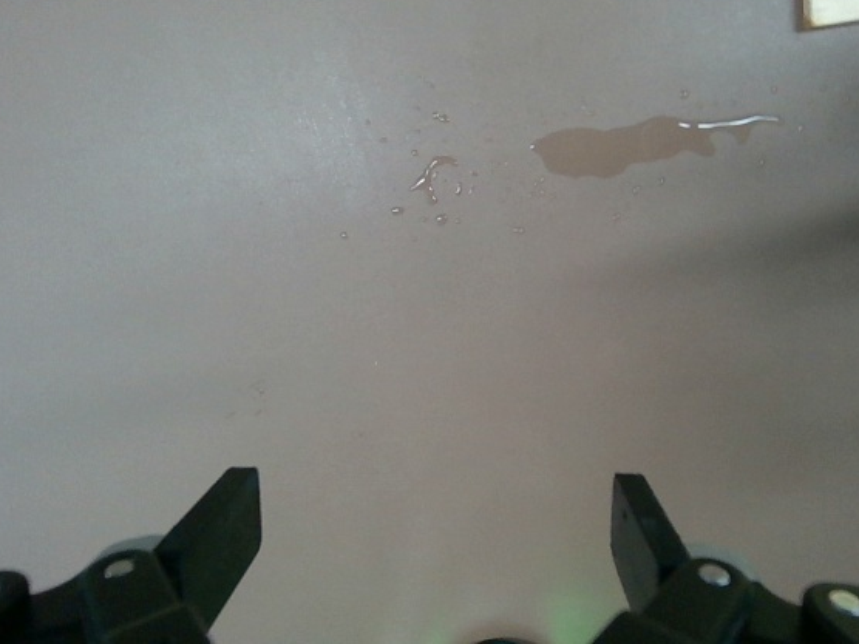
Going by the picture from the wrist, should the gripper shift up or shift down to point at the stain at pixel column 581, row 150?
up
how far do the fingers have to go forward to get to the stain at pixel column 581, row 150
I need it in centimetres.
40.2
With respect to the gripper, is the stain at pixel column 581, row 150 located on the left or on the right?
right
